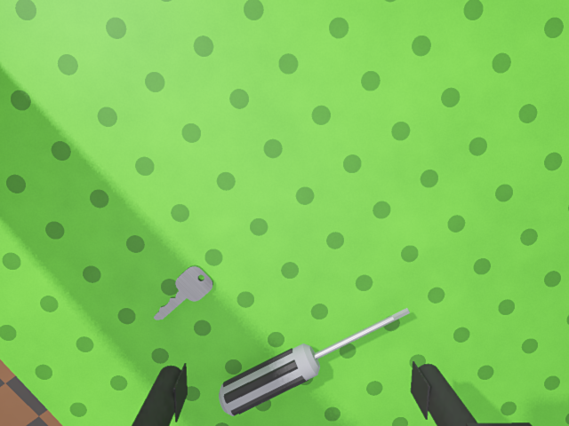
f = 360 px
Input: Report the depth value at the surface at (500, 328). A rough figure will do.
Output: From the lens, the surface at (500, 328) is about 23 centimetres away.
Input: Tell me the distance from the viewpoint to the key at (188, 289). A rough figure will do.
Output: The estimated depth of the key at (188, 289) from the camera is 21 centimetres.
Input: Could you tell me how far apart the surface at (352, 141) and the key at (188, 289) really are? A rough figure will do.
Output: The actual distance between the surface at (352, 141) and the key at (188, 289) is close to 13 centimetres.
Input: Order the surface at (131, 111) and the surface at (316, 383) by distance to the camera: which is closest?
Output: Out of the surface at (131, 111) and the surface at (316, 383), closest to the camera is the surface at (131, 111).
